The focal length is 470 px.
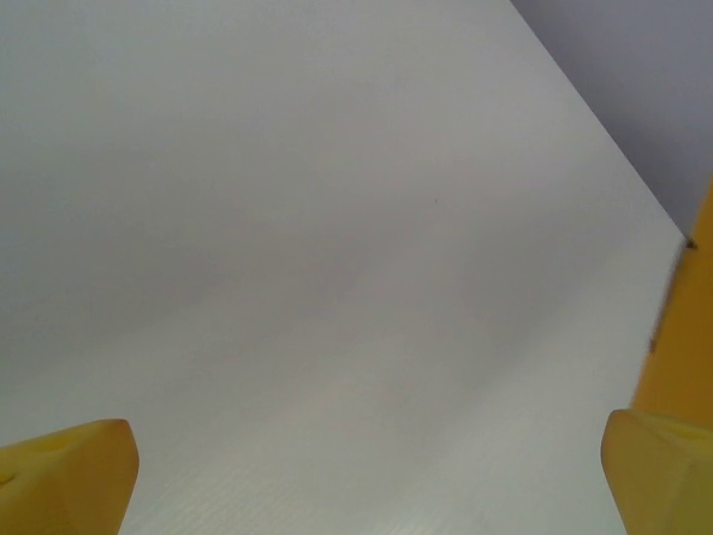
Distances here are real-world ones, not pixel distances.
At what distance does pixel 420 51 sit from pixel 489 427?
0.359 metres

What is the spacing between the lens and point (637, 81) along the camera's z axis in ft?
1.970

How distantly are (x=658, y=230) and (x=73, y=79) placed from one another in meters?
0.633

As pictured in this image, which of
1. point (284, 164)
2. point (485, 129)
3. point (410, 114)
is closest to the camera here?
point (284, 164)

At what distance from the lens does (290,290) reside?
284 mm

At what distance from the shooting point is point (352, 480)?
25.6cm

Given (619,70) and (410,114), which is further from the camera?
(619,70)

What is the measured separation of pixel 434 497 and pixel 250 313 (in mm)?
153

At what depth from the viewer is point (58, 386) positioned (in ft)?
0.669

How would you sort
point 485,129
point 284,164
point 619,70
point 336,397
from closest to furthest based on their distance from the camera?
point 336,397 < point 284,164 < point 485,129 < point 619,70

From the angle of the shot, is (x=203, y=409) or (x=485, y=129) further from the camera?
(x=485, y=129)

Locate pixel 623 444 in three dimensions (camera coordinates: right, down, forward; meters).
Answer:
(0.049, 0.032, 0.086)

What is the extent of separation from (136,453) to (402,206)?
0.294m

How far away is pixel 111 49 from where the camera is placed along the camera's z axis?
0.941 feet

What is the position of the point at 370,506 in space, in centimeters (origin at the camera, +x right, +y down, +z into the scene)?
(0.8, 13.0, 25.5)

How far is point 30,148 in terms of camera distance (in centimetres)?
23.8

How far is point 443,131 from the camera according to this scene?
1.424 feet

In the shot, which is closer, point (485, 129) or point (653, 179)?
point (485, 129)

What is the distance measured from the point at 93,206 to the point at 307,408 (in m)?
0.156

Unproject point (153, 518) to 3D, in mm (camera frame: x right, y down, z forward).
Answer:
(-88, 109, 202)

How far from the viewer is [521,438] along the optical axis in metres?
0.331

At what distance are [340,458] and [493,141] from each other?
0.348 metres

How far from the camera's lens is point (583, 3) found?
0.603 m
